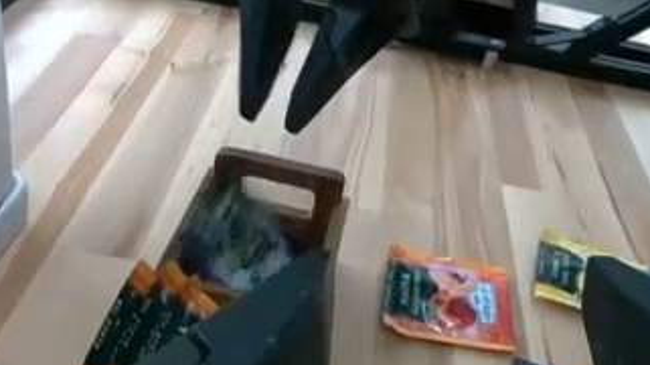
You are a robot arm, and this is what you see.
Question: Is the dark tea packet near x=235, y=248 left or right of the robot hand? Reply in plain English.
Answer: Pretty sure it's left.

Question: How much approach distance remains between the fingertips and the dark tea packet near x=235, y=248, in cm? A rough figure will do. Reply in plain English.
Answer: Still 20 centimeters.

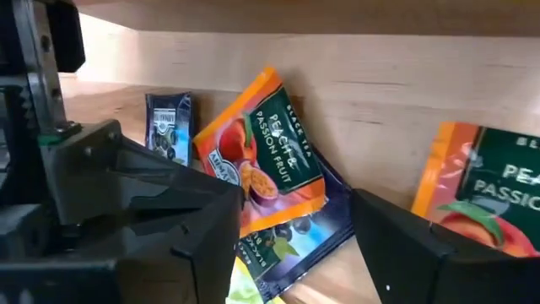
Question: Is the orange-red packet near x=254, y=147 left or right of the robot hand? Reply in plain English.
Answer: Pretty sure it's left.

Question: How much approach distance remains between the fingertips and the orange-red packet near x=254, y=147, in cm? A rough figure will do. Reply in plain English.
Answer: Still 3 centimeters.

